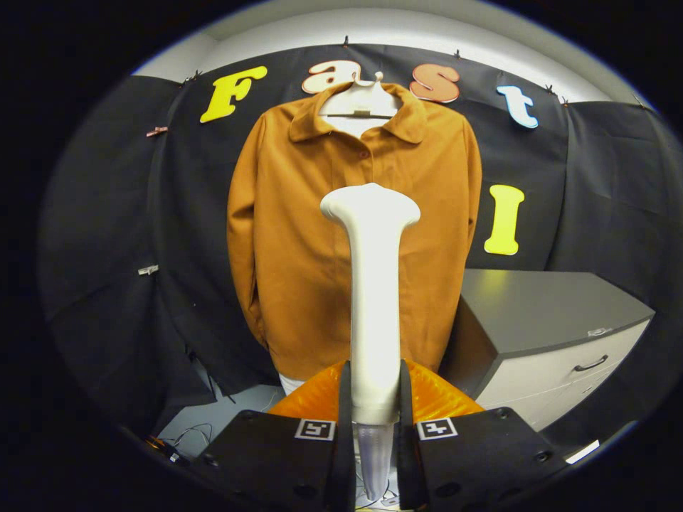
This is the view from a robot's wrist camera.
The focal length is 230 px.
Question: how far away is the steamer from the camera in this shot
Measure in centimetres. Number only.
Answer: 13

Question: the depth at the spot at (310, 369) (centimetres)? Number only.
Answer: 41

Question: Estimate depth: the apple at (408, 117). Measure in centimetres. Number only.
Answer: Not in the image

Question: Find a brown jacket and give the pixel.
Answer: (294, 235)

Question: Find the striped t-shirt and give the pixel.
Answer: Striped t-shirt not found

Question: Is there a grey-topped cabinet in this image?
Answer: Yes

